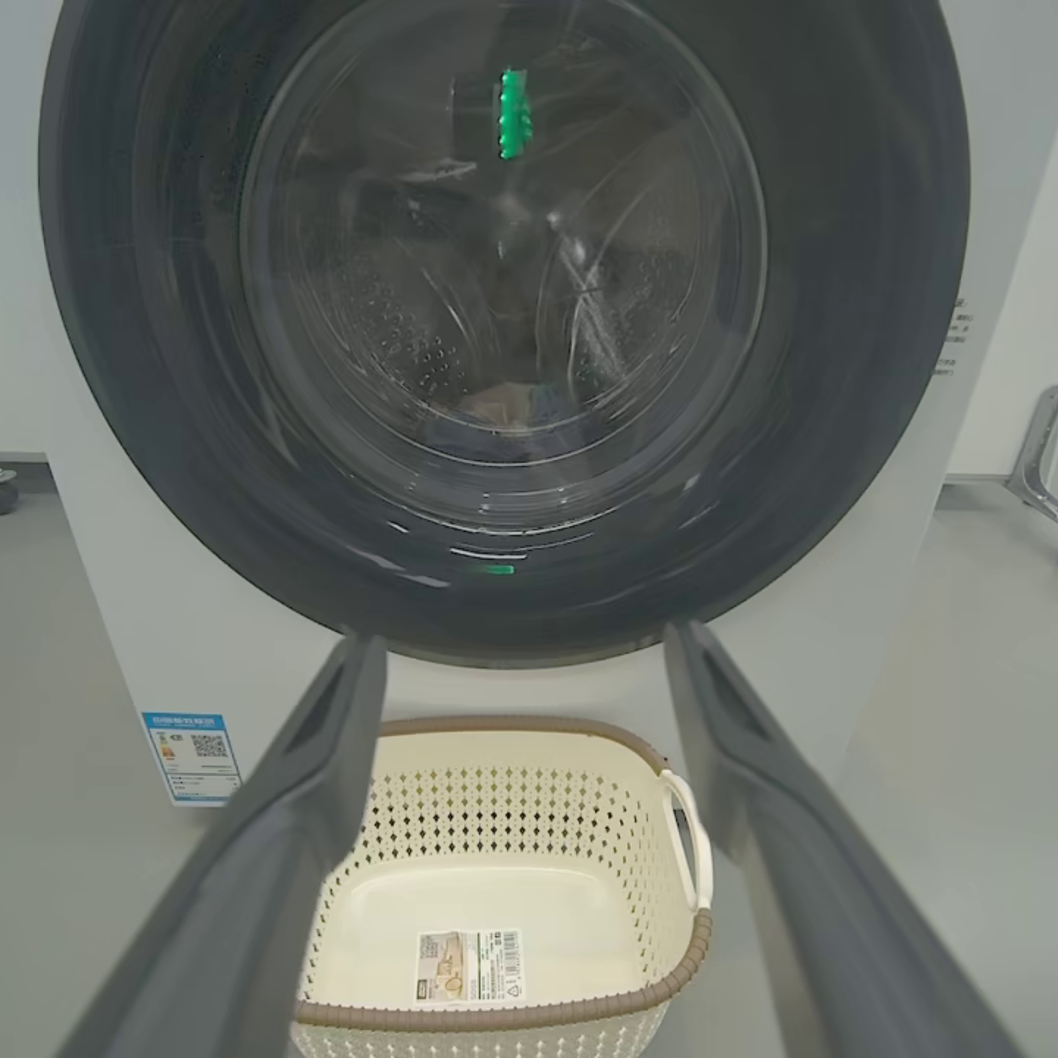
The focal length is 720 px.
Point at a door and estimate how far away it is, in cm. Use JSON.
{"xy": [157, 369], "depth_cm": 39.6}
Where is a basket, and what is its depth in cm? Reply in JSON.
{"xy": [510, 822], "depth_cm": 57.2}
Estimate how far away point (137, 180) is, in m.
0.354
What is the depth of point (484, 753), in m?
0.552
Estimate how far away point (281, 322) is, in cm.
42.8
